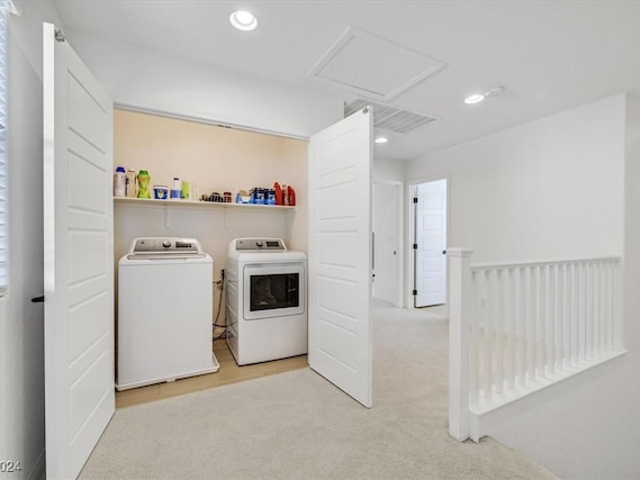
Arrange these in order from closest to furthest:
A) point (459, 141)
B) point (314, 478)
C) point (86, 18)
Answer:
1. point (314, 478)
2. point (86, 18)
3. point (459, 141)

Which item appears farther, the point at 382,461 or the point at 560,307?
the point at 560,307

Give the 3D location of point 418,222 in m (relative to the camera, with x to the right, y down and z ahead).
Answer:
(1.66, -0.30, 5.15)

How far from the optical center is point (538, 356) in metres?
2.33

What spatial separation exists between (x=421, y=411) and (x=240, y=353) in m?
1.55

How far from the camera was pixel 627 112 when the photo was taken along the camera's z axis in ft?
9.25

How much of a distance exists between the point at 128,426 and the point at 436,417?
1.91 meters

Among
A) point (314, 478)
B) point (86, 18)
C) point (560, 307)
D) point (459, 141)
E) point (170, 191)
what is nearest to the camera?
point (314, 478)

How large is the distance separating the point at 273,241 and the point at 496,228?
2.80 m

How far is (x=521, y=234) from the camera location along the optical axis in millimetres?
3607

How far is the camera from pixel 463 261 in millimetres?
1820

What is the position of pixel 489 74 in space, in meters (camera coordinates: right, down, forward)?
(1.38, -1.35, 2.49)

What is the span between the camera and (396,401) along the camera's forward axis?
2.16 m

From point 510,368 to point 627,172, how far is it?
7.40 feet

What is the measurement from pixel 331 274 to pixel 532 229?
260cm

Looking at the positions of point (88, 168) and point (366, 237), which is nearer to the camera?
point (88, 168)

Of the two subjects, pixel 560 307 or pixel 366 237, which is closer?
pixel 366 237

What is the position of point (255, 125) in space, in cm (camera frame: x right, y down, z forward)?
(-54, -96, 253)

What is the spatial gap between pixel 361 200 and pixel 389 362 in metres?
1.64

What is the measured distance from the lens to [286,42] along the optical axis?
206 cm

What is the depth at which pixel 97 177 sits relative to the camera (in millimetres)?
1668

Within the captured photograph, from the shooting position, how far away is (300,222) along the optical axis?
333 centimetres

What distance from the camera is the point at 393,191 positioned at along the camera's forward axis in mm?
5416
